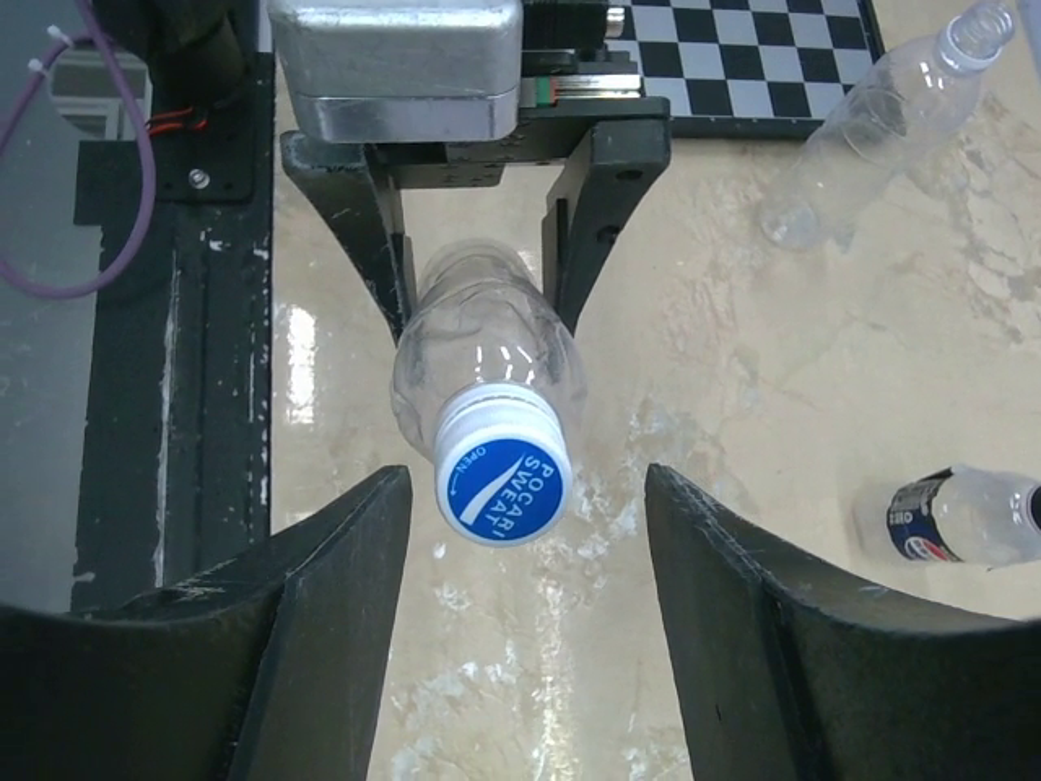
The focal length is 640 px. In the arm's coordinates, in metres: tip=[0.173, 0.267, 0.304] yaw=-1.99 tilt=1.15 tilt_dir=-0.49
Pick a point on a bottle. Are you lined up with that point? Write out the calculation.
Bottle: pixel (490, 378)
Where the gripper would land if lowered vertically: (527, 477)
Error right in the picture ≈ -0.009 m
Error up in the picture ≈ 0.023 m
Picture right, in the arm's axes = (cos(yaw), sin(yaw)) = (cos(-1.99), sin(-1.99)) = (-0.407, -0.913)
Picture up, in the arm's axes = (-sin(yaw), cos(yaw)) = (0.913, -0.407)
Move = error right * picture right + error up * picture up = -0.009 * (-0.407, -0.913) + 0.023 * (0.913, -0.407) = (0.025, -0.001) m
Target = tip + move = (0.173, 0.267) + (0.025, -0.001) = (0.198, 0.266) m
Distance to move = sqrt(0.025^2 + (-0.001)^2) = 0.025 m
Lined up (within 0.02 m)? 0.025 >= 0.02, so no
